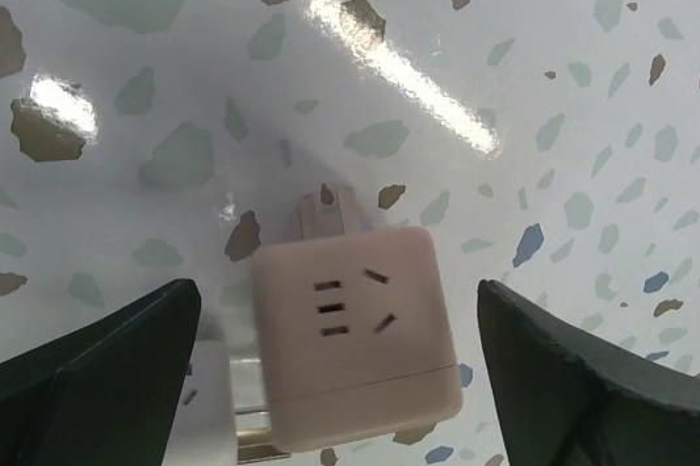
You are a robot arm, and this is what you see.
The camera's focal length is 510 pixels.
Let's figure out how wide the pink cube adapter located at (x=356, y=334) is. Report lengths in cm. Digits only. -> 5.3
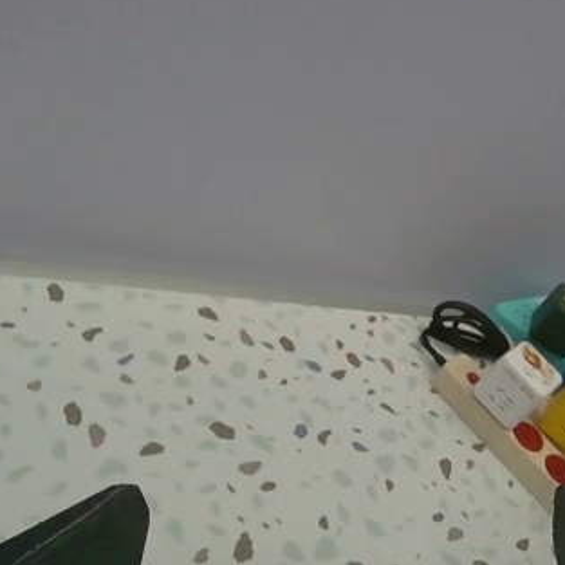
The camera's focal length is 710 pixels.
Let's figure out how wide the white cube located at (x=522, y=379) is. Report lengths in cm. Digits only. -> 7.4
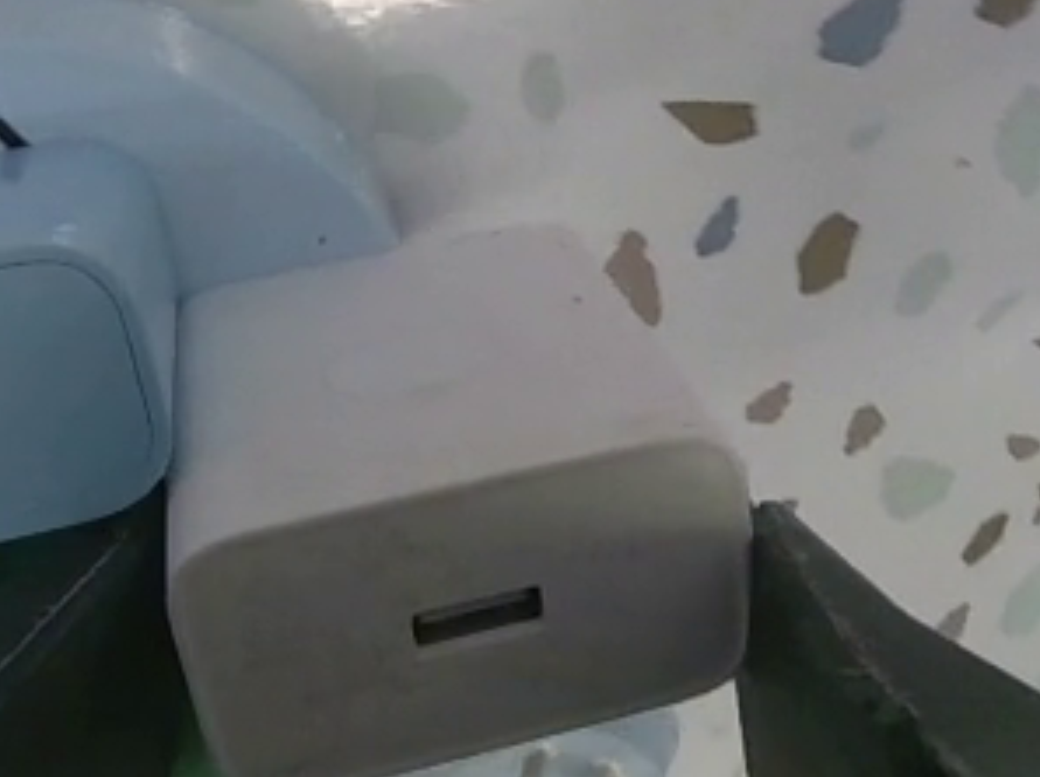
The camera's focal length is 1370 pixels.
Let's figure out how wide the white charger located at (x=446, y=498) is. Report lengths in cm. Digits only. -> 5.0
